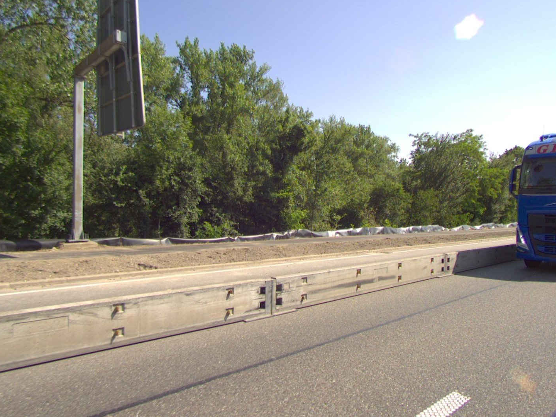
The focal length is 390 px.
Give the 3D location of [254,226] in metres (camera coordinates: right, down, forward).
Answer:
(-1.32, 0.98, 21.81)

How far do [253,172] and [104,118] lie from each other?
10428 mm

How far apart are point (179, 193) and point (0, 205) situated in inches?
264

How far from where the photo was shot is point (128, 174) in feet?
47.2

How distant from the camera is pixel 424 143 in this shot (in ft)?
135

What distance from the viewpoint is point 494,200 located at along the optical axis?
45.4 meters

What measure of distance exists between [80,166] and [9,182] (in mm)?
2622

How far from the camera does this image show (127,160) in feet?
53.3

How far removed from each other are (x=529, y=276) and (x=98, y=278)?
10.2 m

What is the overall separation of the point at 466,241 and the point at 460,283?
14.6 m

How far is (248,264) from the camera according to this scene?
1108 cm

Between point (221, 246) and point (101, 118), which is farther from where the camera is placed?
point (221, 246)

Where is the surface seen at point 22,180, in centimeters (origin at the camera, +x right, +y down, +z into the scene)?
(-852, -90, 1264)

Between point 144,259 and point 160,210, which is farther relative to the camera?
point 160,210

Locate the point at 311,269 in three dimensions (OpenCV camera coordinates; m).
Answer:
(0.87, 1.55, 10.37)

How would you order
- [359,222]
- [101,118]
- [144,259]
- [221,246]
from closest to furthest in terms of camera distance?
[144,259]
[101,118]
[221,246]
[359,222]

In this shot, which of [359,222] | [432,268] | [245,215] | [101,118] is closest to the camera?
[432,268]

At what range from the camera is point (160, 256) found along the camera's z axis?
34.9ft

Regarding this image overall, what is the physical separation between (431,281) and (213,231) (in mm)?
11067

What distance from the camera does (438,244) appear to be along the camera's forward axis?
19473mm

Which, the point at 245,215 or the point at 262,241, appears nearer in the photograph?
the point at 262,241

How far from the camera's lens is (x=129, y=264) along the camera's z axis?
960 cm

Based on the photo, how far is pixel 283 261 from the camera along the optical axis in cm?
1211
